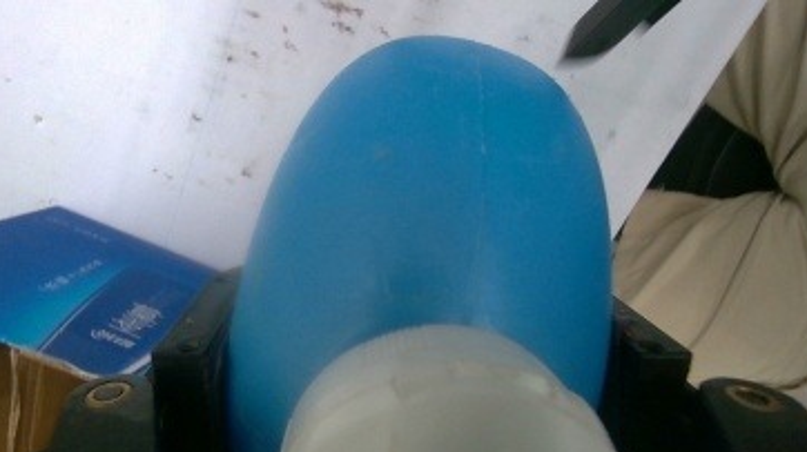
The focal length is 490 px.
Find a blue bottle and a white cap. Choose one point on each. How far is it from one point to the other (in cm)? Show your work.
Blue bottle: pixel (435, 217), depth ≈ 7.2 cm
White cap: pixel (444, 441), depth ≈ 5.2 cm
Difference in the image plane ≈ 2.6 cm
Depth difference = 7.2 - 5.2 = 2.0 cm
Straight-line distance = √(difference in the image plane² + depth difference²) = √(2.6² + 2.0²) = 3.3 cm
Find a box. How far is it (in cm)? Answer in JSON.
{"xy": [30, 303], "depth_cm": 24.6}
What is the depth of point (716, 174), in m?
0.541
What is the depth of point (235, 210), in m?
0.358
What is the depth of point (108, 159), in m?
0.353
